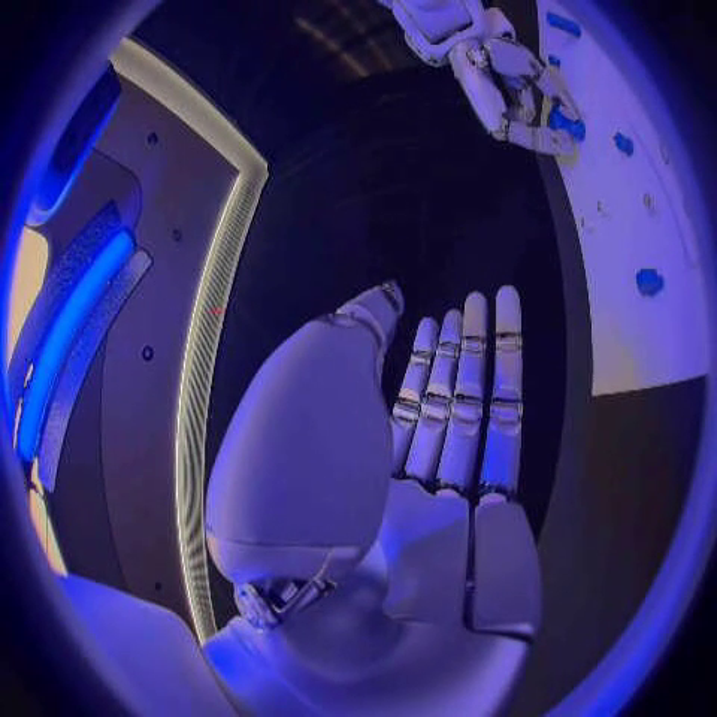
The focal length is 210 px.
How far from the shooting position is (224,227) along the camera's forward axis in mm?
1172

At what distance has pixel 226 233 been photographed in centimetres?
118.1

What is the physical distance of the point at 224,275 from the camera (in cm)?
118.0

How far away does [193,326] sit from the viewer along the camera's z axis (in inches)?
41.04

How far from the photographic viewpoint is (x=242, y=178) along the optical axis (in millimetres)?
1251

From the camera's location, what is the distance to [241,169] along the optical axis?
1231 mm

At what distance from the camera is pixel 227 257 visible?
119.2 centimetres
